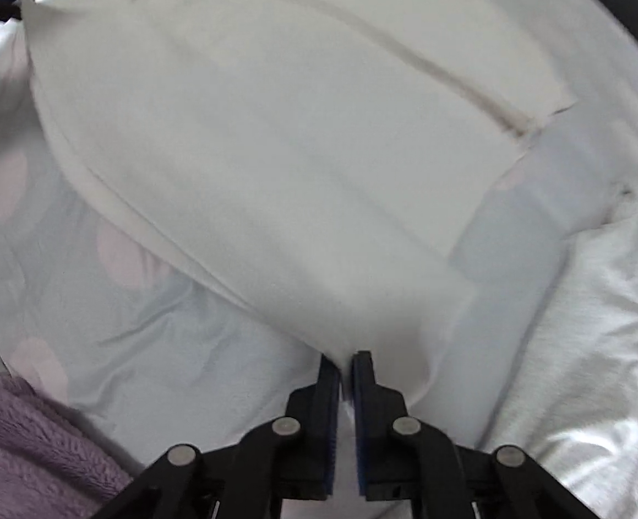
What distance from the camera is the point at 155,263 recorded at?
18.0 centimetres

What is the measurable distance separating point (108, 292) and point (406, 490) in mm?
184

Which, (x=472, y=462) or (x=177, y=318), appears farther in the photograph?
(x=177, y=318)

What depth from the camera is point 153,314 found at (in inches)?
6.84

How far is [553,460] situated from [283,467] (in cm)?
19.6

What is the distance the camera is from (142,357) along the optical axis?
0.168 m

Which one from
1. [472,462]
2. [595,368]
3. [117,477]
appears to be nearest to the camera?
[472,462]

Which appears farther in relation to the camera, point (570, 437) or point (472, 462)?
point (570, 437)

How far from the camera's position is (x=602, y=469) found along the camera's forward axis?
147 millimetres

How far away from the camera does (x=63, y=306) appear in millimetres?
168

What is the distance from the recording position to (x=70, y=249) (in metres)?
0.176

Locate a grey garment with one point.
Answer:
[588,340]

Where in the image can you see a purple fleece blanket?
(21,455)

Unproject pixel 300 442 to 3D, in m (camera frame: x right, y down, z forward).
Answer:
(-0.005, 0.045, 0.075)

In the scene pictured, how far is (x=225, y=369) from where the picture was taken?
0.173m

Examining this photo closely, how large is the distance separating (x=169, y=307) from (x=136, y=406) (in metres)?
0.062

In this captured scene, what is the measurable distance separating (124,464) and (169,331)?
0.295 ft

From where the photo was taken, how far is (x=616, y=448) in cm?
15.0

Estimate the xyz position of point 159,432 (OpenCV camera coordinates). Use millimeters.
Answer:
(-92, 95, 159)
